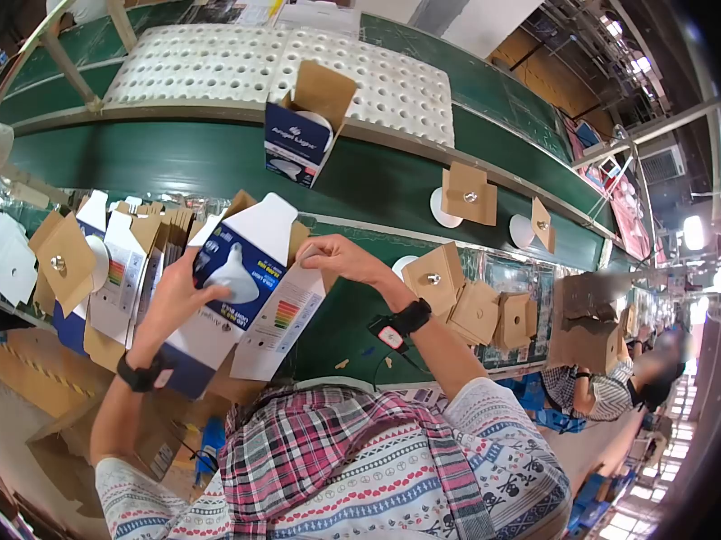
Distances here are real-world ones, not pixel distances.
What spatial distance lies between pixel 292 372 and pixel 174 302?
1.270ft

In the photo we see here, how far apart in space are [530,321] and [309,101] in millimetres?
867

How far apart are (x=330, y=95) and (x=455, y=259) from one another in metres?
0.46

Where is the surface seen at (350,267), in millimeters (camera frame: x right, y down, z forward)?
(-14, -3, 401)

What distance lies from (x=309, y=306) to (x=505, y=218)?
29.09 inches

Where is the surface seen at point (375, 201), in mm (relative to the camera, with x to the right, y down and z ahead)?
(40, -174, 691)

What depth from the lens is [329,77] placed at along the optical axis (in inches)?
16.52

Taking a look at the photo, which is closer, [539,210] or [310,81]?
[310,81]

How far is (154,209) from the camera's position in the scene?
495 mm

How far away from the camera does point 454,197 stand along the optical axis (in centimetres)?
64.8

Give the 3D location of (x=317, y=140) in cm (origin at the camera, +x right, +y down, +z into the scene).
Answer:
(-6.8, -21.9, 42.8)

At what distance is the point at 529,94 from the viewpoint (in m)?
0.99

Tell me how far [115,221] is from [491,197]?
88.4 cm

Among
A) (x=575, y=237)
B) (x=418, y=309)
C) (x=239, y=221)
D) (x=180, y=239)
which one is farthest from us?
(x=575, y=237)

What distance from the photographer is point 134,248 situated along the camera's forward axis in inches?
15.70

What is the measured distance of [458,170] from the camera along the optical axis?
648 mm

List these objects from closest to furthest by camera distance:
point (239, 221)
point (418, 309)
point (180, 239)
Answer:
point (239, 221) → point (418, 309) → point (180, 239)

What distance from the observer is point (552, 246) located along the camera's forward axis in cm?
76.7

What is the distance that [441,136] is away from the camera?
73.1 centimetres

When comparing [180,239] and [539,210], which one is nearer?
[180,239]

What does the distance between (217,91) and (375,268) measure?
2.002ft

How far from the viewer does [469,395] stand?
316mm

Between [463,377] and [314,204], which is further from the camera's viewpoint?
[314,204]
